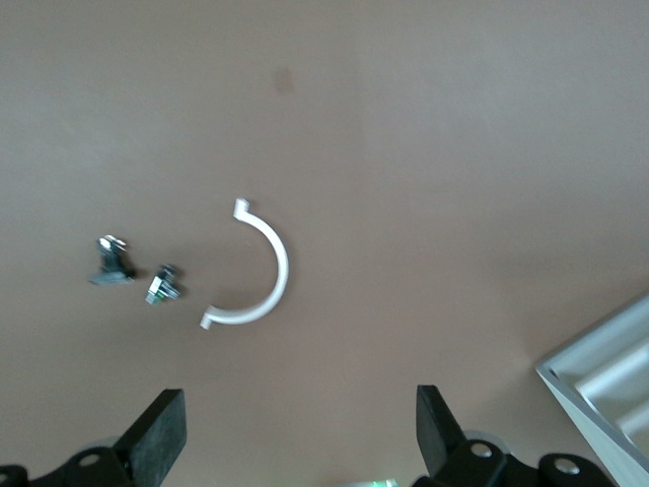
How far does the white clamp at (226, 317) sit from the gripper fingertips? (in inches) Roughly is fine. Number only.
17

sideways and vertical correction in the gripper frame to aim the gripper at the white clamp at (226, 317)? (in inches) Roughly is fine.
5 left and 3 down

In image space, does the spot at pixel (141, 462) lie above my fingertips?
no

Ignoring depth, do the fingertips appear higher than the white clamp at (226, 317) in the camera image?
no

